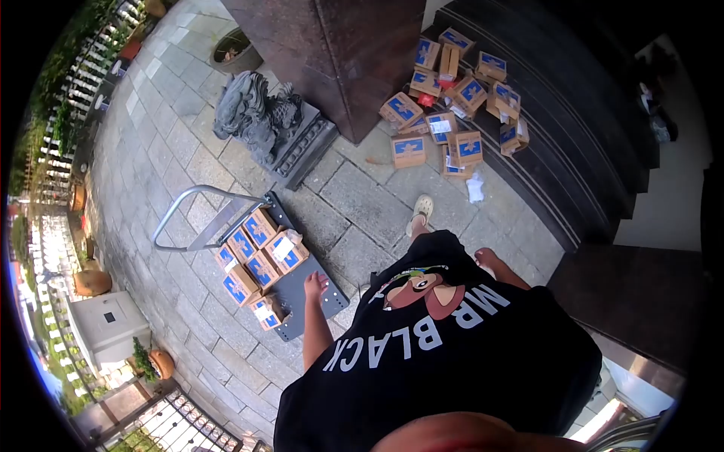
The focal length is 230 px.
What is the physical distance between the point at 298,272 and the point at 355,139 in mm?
923

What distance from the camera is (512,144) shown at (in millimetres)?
1184

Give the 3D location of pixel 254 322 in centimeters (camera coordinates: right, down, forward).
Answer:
(-88.3, 80.8, 159.4)

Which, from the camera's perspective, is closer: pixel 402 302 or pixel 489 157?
pixel 402 302

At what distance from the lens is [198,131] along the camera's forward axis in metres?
1.656

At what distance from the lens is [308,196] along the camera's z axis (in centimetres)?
155.0

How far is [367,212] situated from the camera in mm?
1528

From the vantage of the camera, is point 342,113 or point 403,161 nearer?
point 342,113

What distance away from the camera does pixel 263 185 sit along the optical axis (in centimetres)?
158.2

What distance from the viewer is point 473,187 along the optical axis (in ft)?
4.639

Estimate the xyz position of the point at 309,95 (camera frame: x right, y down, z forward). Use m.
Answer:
(-0.307, -0.705, 1.140)

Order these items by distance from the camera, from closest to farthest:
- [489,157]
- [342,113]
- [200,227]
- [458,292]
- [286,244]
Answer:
[458,292], [342,113], [286,244], [489,157], [200,227]

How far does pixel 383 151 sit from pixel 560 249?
5.385ft

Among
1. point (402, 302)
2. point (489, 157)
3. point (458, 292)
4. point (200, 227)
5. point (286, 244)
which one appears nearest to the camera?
point (458, 292)

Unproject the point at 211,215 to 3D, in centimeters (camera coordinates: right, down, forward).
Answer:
(-128.7, -5.6, 166.0)

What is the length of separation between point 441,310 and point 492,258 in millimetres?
461

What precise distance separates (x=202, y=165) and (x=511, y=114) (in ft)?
7.793

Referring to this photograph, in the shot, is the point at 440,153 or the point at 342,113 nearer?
the point at 342,113

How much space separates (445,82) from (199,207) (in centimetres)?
211.4

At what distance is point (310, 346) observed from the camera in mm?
533

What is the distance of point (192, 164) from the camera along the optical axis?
65.51 inches

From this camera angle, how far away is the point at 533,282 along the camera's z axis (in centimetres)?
142.8

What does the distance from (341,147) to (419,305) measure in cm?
140.1
